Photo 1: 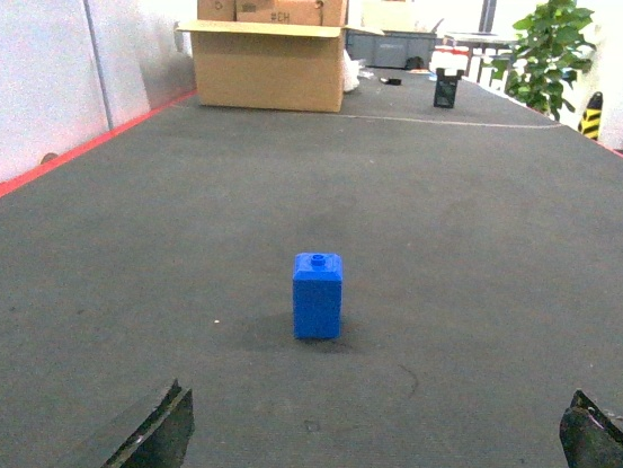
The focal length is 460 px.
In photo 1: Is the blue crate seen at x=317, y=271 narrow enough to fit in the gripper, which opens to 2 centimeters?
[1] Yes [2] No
[2] No
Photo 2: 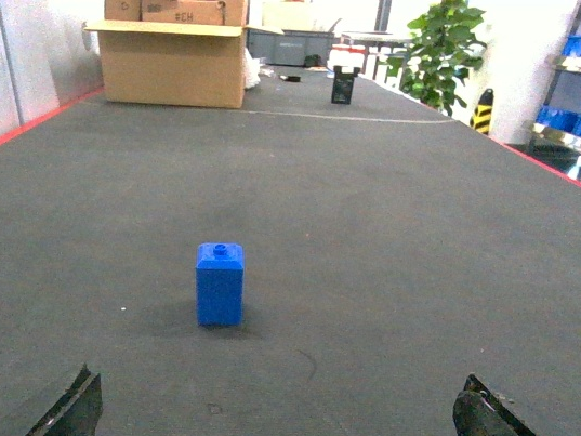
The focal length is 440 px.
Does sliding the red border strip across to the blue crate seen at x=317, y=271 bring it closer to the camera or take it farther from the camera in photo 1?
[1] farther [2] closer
[2] closer
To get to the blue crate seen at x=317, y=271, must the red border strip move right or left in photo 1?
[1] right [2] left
[1] right
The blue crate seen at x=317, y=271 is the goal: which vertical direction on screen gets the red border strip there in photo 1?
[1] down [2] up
[1] down
